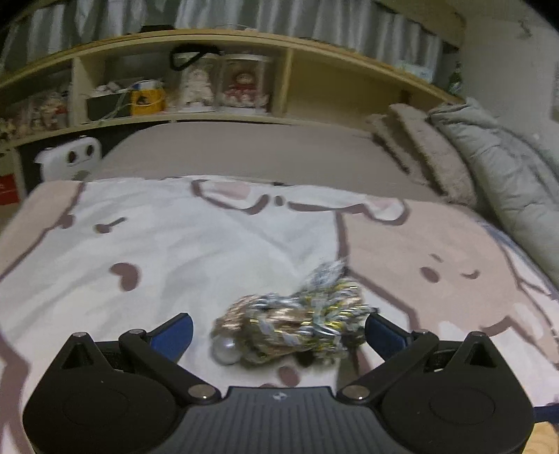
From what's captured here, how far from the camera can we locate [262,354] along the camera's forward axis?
0.128m

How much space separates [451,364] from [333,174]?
0.444 metres

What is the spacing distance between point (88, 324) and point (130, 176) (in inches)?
11.03

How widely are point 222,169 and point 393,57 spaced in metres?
1.160

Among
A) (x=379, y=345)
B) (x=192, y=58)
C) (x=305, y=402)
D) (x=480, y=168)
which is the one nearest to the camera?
(x=305, y=402)

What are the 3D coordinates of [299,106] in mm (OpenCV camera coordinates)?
(87, -623, 967)

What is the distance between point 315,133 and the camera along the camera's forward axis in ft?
2.397

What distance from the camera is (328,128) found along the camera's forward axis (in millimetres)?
809

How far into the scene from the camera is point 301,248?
9.31 inches

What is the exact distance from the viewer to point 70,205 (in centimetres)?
21.3

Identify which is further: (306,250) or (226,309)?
(306,250)

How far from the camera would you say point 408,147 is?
2.202 ft

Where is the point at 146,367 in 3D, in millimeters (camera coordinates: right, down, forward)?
(-42, 36, 69)

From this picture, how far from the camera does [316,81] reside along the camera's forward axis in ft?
2.980

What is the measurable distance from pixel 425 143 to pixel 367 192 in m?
0.368

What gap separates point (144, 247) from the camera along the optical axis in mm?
196

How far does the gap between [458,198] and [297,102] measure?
2.459 feet

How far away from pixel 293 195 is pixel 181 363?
24.2 cm

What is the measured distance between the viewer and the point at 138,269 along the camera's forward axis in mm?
176

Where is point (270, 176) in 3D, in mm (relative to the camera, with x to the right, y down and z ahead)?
(-13, -123, 397)

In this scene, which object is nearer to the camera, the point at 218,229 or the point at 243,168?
the point at 218,229

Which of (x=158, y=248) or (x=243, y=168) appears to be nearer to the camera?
(x=158, y=248)

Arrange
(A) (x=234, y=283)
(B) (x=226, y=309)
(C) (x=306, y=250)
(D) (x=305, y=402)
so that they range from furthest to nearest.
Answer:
(C) (x=306, y=250)
(A) (x=234, y=283)
(B) (x=226, y=309)
(D) (x=305, y=402)
